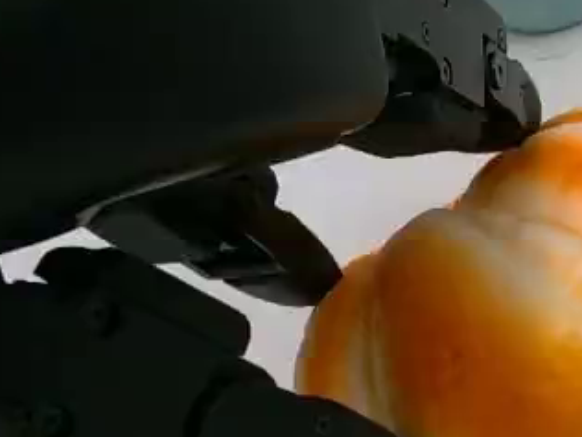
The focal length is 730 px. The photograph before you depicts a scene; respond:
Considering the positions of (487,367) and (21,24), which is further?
(487,367)

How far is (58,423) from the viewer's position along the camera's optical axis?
87 millimetres

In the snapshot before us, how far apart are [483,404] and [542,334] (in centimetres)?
1.7

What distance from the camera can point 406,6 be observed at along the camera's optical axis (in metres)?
0.12

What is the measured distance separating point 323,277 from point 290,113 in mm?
82

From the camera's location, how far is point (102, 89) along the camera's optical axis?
0.07m

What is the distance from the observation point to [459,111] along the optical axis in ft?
0.44

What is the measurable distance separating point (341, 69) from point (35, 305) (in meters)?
0.04

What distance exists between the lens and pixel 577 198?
0.466 ft

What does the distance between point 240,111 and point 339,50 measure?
0.65 inches

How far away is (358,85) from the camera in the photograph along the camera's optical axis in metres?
0.08

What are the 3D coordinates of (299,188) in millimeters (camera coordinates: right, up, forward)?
(4, 12, 302)

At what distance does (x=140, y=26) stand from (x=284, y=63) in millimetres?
16

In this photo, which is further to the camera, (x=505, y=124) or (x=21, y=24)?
(x=505, y=124)

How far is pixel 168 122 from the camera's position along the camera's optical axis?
69 millimetres

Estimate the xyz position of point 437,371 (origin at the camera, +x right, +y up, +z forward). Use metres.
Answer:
(0.028, -0.029, 0.133)

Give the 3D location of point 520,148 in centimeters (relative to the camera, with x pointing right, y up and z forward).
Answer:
(5.0, 1.5, 15.5)

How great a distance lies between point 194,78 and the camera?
0.07 meters

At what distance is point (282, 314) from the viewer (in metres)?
0.26
